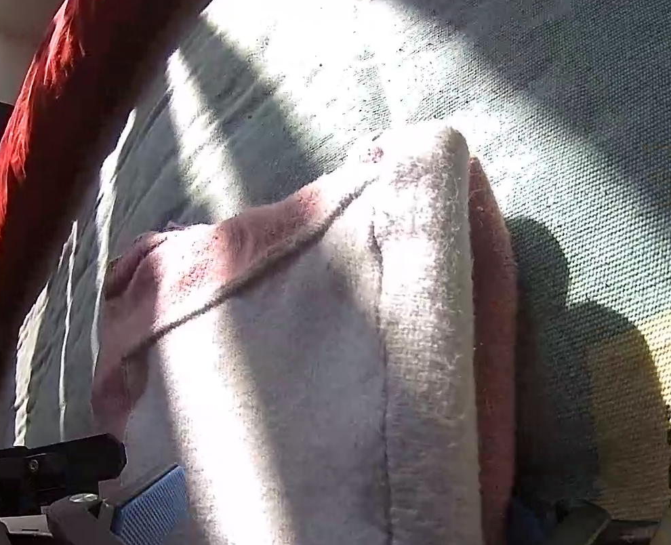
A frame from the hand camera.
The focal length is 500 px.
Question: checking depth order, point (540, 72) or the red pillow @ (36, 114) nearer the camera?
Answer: point (540, 72)

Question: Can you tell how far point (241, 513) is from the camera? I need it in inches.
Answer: 5.7 inches

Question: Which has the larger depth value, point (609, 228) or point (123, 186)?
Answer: point (123, 186)

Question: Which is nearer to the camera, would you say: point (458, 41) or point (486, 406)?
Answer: point (486, 406)

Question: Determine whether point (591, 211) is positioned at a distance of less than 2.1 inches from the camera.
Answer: no

